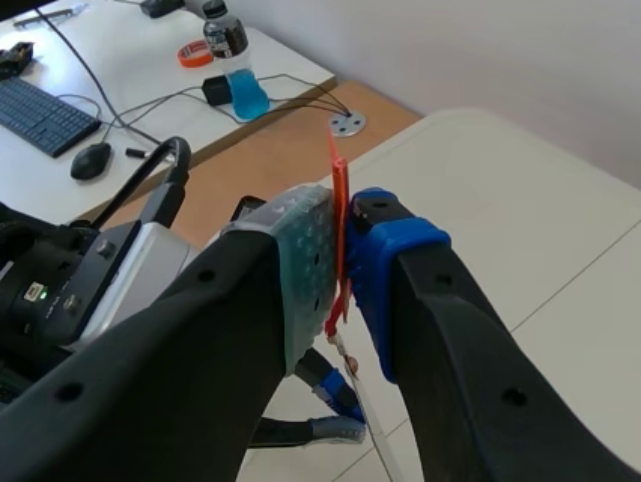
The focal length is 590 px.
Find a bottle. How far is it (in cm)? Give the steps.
Pixel: (226, 35)
Edge pixels: (212, 2), (257, 117)
Span in pixels = √((257 − 212)² + (117 − 2)²) = 123 px
Real span ≈ 22.3 cm
Distance = focal length × real span ÷ span in pixels = 590 × 22.3 ÷ 123 = 107.0 cm
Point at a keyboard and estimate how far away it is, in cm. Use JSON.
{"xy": [27, 110], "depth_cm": 126.0}
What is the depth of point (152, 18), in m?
1.54
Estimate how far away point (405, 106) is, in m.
1.09
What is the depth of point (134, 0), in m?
1.65
